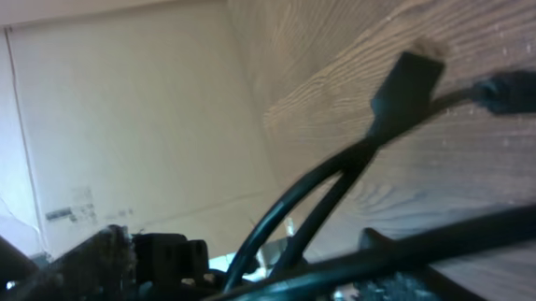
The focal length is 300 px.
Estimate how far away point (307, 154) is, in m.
0.588
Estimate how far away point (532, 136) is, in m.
0.179
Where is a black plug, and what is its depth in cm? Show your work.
Position in the image: (511, 93)
Edges: (509, 72), (509, 113)
Apparent size = 113 - 72 = 41 px
Real size ≈ 2.5 cm
Distance = focal length · real size / apparent size = 300 · 2.5 / 41 = 18.3 cm
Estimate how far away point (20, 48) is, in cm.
87.8
